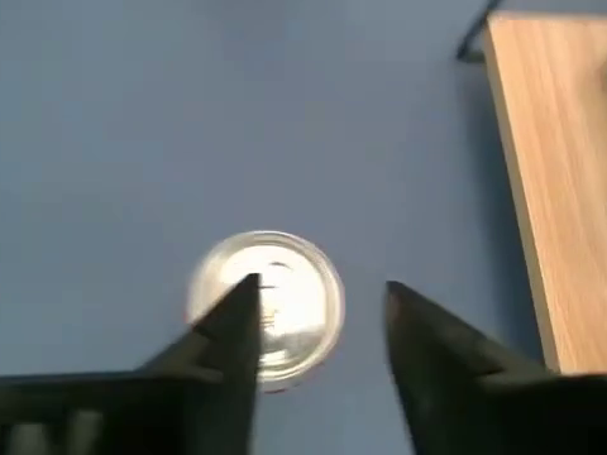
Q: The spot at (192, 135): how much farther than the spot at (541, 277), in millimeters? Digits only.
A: 46
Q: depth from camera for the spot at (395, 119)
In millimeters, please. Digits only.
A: 321
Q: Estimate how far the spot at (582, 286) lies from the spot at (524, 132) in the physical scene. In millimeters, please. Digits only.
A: 106
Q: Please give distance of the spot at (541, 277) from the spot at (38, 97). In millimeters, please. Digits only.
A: 358
